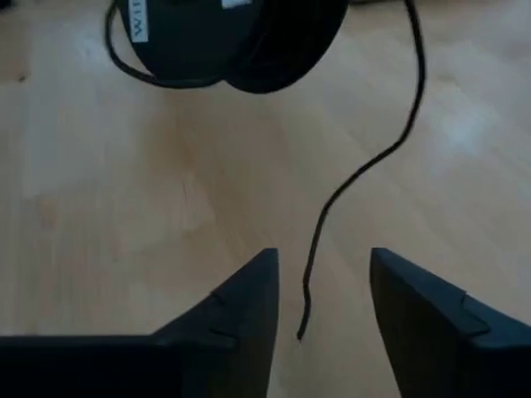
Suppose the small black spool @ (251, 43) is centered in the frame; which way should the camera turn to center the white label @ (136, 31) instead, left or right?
Left
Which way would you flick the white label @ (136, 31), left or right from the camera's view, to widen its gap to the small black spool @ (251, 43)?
Left
